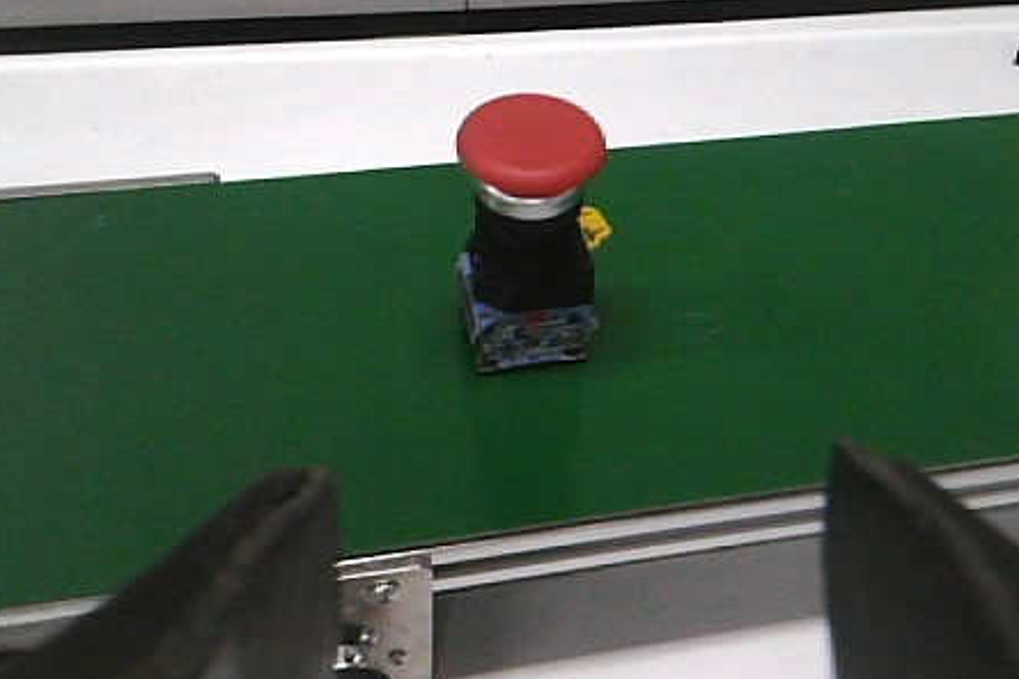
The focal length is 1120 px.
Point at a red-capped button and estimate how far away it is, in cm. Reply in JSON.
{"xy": [526, 143], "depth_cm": 27.7}
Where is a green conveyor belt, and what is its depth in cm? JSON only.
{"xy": [1017, 285], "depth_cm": 36.1}
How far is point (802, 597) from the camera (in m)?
0.354
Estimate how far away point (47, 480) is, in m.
0.291
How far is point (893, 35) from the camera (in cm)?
59.0
